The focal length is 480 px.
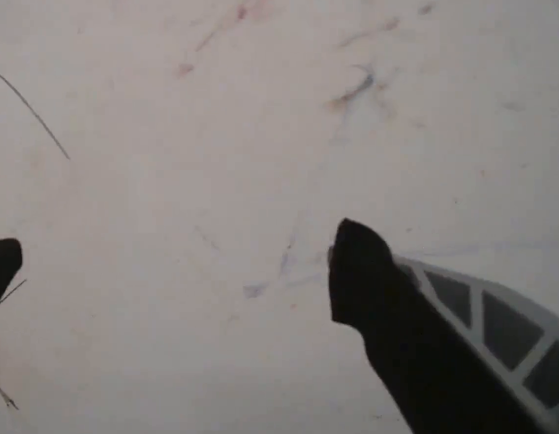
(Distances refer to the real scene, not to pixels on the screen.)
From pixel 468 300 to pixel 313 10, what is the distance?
10.9 cm

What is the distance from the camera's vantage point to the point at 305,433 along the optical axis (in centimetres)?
21.6

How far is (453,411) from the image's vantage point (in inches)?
3.19

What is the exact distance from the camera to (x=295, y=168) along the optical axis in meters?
0.174

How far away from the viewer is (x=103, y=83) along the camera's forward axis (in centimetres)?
15.3

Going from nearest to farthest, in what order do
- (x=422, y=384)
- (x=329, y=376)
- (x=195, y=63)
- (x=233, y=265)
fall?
(x=422, y=384) → (x=195, y=63) → (x=233, y=265) → (x=329, y=376)

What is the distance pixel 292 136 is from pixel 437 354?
0.333 feet

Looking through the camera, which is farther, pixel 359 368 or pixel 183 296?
pixel 359 368

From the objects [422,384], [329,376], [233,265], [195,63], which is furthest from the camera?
[329,376]

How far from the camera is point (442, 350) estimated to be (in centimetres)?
8.3

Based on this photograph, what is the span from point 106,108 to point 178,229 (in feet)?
0.169

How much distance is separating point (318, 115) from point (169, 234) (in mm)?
69

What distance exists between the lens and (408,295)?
89mm

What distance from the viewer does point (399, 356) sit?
0.093m

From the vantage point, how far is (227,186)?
0.173 meters

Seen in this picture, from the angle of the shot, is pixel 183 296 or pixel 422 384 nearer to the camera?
pixel 422 384

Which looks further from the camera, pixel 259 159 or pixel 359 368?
pixel 359 368

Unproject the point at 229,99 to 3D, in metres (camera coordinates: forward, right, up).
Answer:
(0.162, -0.016, 0.039)

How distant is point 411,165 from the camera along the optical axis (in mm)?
181

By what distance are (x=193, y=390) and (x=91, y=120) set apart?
0.116m

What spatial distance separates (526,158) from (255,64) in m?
0.108

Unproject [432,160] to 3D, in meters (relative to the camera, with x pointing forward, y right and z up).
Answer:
(0.182, 0.056, 0.020)

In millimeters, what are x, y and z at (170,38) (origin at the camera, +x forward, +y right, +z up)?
(151, -35, 59)
